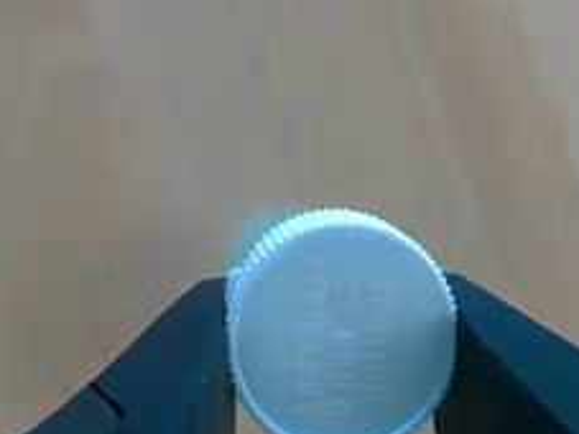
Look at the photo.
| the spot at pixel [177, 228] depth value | 15.6 centimeters |
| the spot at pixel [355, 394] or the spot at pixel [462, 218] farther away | the spot at pixel [462, 218] |
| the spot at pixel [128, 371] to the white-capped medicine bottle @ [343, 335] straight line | 2.6 centimeters |
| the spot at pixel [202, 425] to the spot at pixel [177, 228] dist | 8.4 centimeters |
